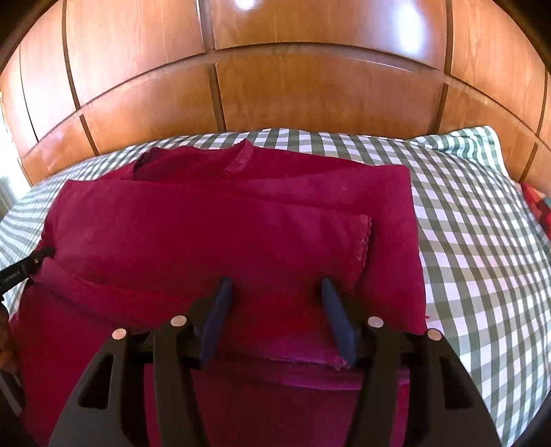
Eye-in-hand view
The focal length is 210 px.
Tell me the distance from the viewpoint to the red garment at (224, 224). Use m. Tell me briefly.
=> About 0.146 m from the camera.
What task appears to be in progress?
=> Folding or arranging fabric
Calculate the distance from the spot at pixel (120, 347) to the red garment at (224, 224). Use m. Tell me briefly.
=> Estimated: 0.106 m.
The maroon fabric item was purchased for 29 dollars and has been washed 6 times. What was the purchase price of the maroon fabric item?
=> The maroon fabric item was purchased for 29 dollars.
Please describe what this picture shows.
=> Black gripper fingers are at a folded maroon fabric item lying on a checked cloth, with a glossy brown padded panel behind it.
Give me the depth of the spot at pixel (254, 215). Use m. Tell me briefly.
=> Its depth is about 0.148 m.
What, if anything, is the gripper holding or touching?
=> The gripper's black fingers appear to be touching the maroon fabric.
